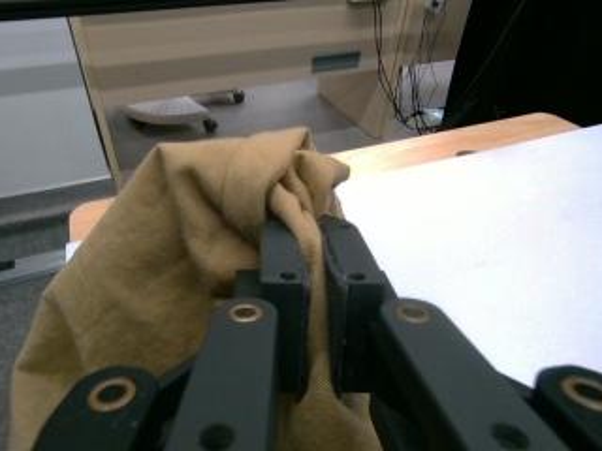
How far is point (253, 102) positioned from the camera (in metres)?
2.154

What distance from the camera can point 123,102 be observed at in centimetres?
134.2

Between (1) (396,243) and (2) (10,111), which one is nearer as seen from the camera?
(1) (396,243)

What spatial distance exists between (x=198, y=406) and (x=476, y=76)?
66.44 inches

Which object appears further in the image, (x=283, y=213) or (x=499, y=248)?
(x=499, y=248)

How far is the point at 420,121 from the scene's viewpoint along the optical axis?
6.418ft

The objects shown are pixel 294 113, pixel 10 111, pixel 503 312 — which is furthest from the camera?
pixel 294 113

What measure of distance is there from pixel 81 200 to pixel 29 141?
0.887ft

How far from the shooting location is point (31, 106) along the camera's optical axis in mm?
1169

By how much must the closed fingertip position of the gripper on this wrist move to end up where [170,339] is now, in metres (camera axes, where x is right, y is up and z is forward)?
(-0.038, -0.027, 0.006)

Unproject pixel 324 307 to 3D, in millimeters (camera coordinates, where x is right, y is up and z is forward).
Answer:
(5, -18, 90)

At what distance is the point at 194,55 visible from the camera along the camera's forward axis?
53.29 inches

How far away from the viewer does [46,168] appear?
129.8 centimetres

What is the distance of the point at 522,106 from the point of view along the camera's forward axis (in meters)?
1.607

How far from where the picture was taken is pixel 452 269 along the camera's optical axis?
1.337 ft

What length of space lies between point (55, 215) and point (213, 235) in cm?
148.3

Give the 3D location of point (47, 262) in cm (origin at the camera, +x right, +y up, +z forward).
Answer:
(-76.7, -11.2, 116.8)

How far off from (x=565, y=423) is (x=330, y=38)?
163.9 centimetres

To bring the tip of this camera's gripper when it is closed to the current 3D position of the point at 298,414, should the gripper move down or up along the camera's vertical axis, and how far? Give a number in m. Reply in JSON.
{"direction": "down", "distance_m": 0.031}

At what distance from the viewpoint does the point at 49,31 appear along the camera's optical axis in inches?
42.74

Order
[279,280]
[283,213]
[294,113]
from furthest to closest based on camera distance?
[294,113]
[283,213]
[279,280]

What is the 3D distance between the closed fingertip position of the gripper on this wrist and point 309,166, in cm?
2.5

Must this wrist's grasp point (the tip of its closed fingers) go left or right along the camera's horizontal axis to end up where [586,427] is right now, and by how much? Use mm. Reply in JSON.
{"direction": "right", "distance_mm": 36}

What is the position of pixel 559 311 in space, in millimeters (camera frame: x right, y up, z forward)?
(224, -75, 376)

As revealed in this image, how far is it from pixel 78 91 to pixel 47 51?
5.26 inches

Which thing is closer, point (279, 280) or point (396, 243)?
point (279, 280)

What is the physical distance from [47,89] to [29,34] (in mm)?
155
